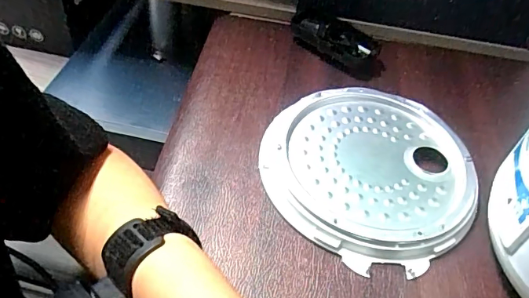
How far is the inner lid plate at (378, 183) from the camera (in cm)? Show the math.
Edges: (261, 183), (477, 183)
True size: about 20.3 cm
Size in pixels = 477 - 261 = 216 px
Focal length: about 450 px
Distance = focal length * true size / size in pixels = 450 * 20.3 / 216 = 42.3 cm
